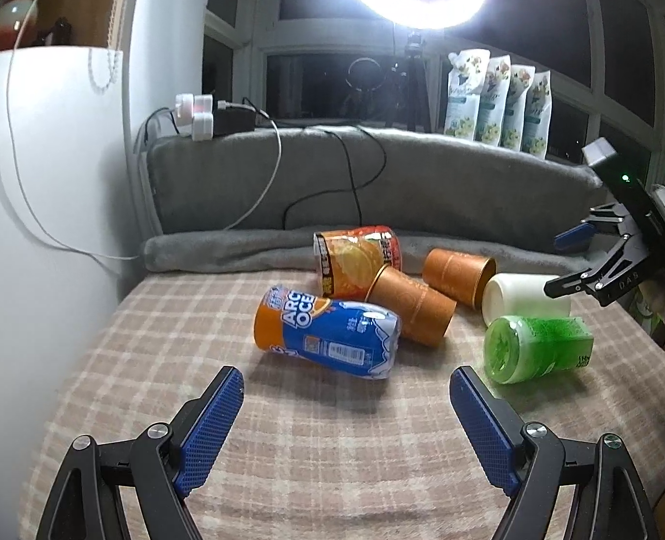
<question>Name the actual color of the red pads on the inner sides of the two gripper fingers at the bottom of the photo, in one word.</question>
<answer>Blue</answer>
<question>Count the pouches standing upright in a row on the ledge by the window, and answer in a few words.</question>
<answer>Four pouches</answer>
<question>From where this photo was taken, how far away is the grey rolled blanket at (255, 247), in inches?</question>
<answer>Close to 16.3 inches.</answer>
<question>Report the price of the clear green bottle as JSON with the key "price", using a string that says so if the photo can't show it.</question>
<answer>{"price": "can't tell from the photo"}</answer>
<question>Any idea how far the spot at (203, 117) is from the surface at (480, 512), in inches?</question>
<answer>Roughly 20.7 inches.</answer>
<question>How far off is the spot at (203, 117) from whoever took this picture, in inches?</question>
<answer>Close to 14.0 inches.</answer>
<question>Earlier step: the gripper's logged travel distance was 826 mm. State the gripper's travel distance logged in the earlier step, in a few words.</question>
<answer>826 mm</answer>
